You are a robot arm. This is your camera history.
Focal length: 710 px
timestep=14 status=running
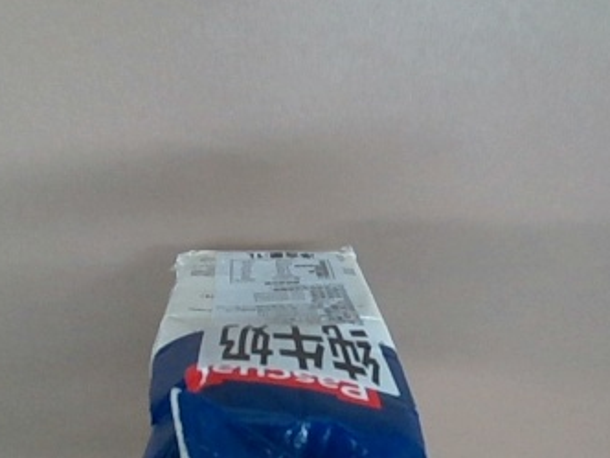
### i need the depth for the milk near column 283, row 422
About 0.150m.

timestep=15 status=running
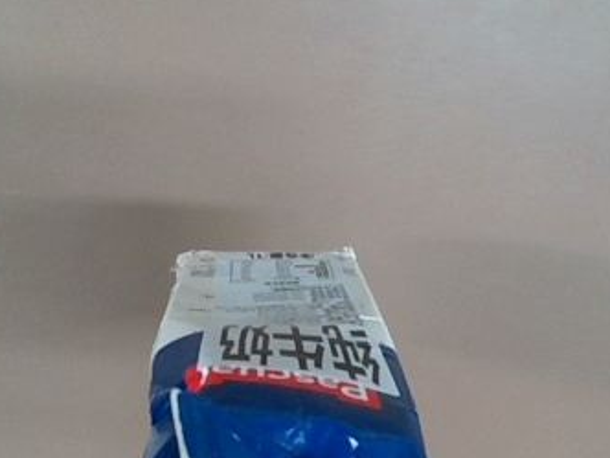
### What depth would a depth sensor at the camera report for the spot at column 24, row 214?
About 0.490m.

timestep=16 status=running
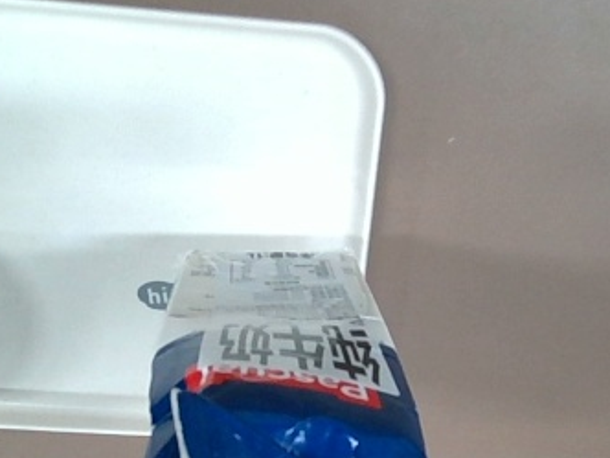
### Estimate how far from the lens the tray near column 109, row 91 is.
About 0.349m.

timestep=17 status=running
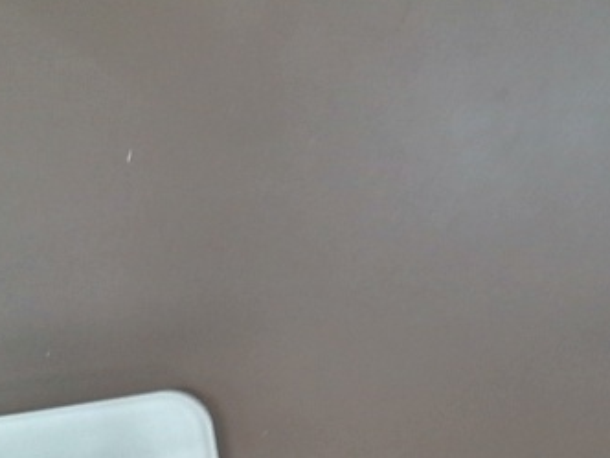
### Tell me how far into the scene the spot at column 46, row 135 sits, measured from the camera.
About 0.537m.

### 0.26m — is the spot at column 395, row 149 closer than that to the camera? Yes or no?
No.

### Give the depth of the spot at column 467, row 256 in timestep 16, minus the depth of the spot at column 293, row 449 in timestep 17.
-0.162m.

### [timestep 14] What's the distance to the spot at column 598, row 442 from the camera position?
About 0.401m.

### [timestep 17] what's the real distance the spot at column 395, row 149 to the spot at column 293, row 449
About 0.243m.

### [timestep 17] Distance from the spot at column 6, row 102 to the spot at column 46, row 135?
About 0.036m.

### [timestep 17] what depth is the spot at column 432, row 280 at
About 0.544m.

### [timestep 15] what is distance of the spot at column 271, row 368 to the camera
About 0.178m.

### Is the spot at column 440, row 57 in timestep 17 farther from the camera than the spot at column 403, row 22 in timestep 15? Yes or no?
Yes.

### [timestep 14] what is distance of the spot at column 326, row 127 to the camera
About 0.369m.

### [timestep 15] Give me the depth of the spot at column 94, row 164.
About 0.482m.

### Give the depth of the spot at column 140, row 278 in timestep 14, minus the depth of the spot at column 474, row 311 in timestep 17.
-0.159m.

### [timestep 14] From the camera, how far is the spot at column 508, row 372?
About 0.393m.

